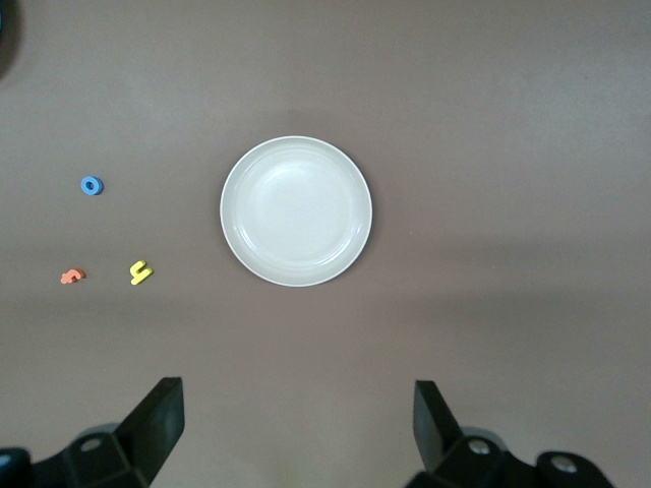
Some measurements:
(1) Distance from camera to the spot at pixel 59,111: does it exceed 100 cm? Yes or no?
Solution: no
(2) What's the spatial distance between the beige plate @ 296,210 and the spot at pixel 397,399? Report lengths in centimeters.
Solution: around 32.1 cm
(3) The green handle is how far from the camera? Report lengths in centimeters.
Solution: No green handle in view, so I can't say.
